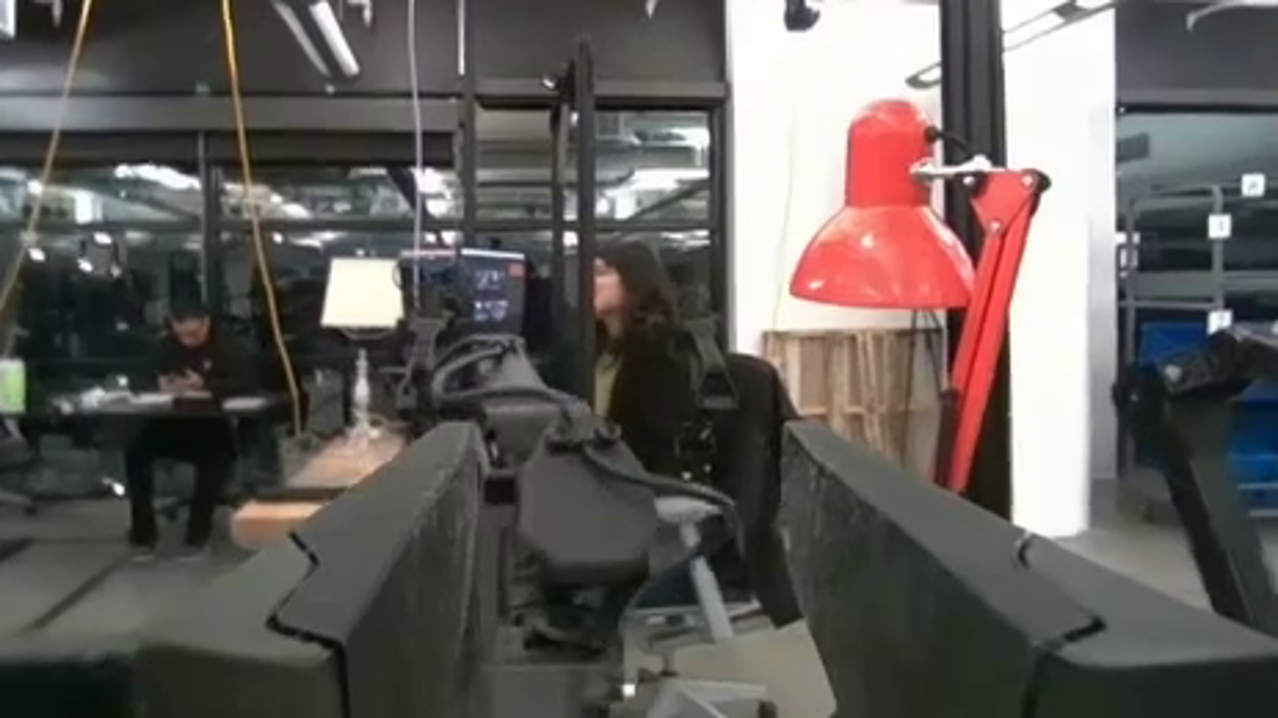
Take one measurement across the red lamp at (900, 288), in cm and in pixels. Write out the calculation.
Real span ≈ 13.1 cm
Opposite edges: (802, 262), (1005, 316)
Span in the image = √((1005 − 802)² + (316 − 262)²) = 210 px
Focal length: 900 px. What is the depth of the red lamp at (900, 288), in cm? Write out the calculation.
Depth = focal length × real span / span in the image = 900 × 13.1 / 210 = 56.1 cm
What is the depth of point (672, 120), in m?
5.305
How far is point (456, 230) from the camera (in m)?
4.984
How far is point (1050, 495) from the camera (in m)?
4.350
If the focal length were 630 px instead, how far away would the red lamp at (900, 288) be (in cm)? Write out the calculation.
Depth = focal length × real span / span in the image = 630 × 13.1 / 210 = 39.3 cm
